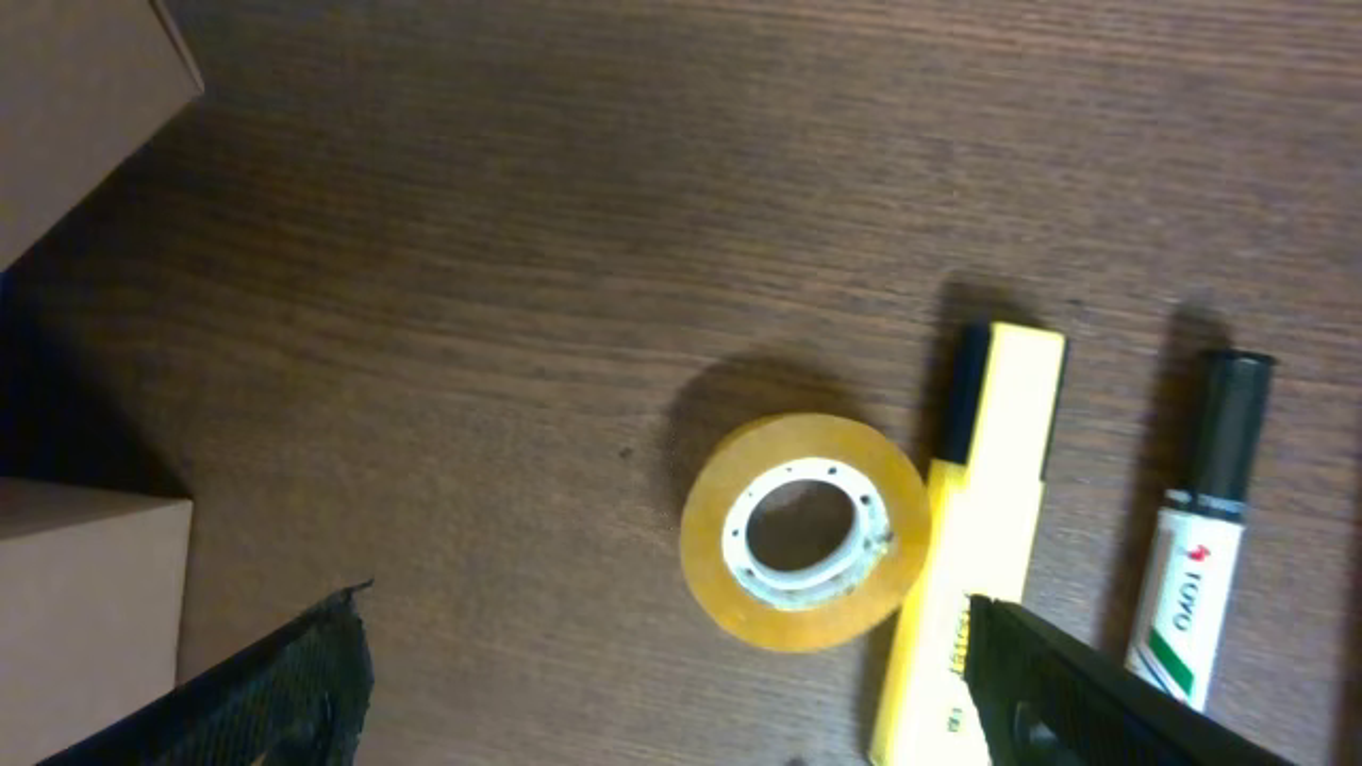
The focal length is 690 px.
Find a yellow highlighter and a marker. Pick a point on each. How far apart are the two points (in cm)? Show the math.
Yellow highlighter: at (986, 477), depth ~ 15.7 cm
Marker: at (1184, 594), depth ~ 15.5 cm
Gap in the image plane ~ 5.1 cm
Depth gap = 15.7 - 15.5 = 0.2 cm
Straight-line distance = sqrt(gap in the image plane**2 + depth gap**2) = sqrt(5.1**2 + 0.2**2) = 5.1 cm
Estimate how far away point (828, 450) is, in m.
0.158
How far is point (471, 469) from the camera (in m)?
0.183
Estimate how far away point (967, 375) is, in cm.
16.1
